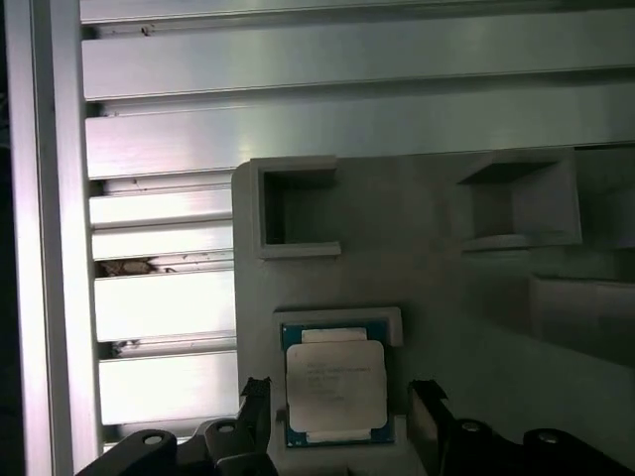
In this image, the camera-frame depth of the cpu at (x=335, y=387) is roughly 17.0 centimeters.
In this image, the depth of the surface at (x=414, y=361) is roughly 18.6 centimeters.
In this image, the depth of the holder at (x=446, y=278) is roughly 18.8 centimeters.
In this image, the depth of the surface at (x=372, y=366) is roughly 17.0 centimeters.
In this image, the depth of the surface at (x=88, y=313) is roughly 19.0 centimeters.
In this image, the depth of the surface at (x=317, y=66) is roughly 19.6 centimeters.
